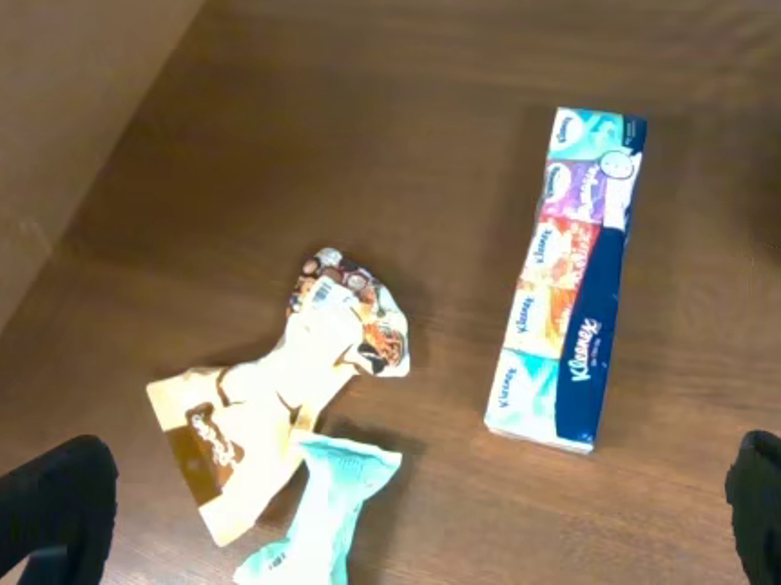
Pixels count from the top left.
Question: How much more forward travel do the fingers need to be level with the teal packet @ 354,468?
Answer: 0.239 m.

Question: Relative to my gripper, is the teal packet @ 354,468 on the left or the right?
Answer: Left.

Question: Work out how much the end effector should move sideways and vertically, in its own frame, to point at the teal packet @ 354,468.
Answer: Left by 0.065 m, down by 0.244 m.

